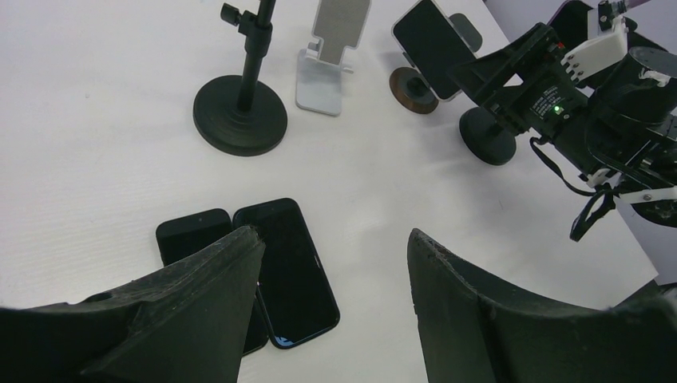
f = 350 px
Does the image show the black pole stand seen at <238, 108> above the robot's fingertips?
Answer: Yes
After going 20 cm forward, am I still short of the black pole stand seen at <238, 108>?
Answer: Yes
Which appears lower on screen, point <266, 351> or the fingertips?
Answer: Point <266, 351>
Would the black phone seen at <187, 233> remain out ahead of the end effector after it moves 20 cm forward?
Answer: No
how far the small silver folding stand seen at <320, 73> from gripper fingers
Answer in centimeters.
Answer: 40.6
